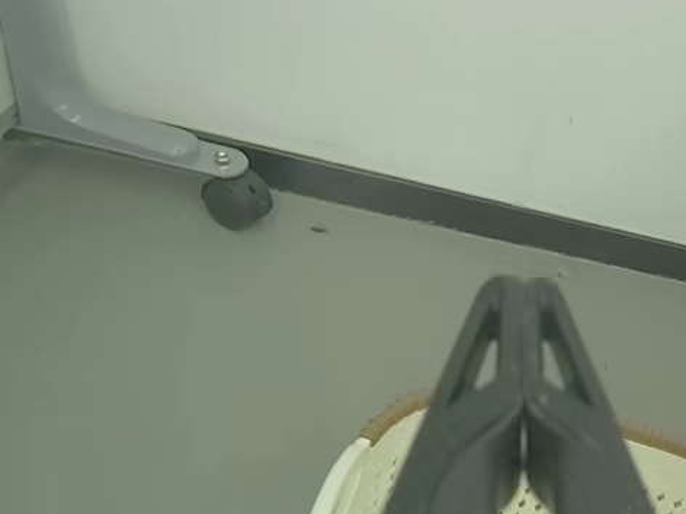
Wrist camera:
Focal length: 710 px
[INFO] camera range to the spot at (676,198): 69.7 centimetres
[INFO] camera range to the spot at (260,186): 74.1 centimetres
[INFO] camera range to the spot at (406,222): 78.7 centimetres
